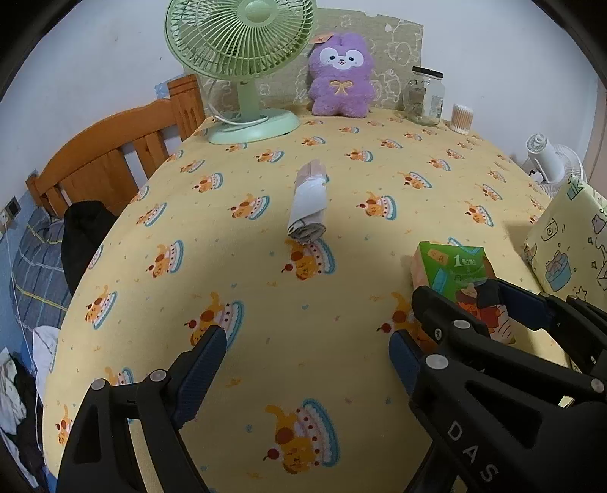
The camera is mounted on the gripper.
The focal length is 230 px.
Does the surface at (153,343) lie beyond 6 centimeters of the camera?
Yes.
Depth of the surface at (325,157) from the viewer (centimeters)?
27.0 centimeters.
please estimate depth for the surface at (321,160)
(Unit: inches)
10.4 inches.
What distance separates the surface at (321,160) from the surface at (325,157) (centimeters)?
1.1 centimeters.
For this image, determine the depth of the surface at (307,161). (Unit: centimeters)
26.4 centimeters.
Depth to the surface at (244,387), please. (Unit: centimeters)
10.7 centimeters.
